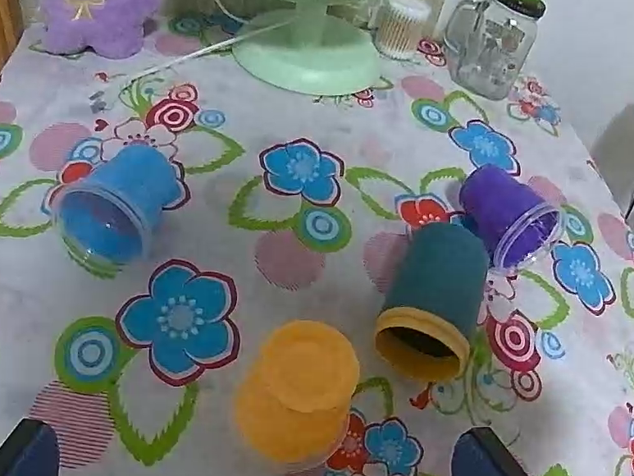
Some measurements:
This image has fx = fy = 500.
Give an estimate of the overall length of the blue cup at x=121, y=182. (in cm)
The true length of the blue cup at x=121, y=182, not its pixel size, is 9.5 cm.
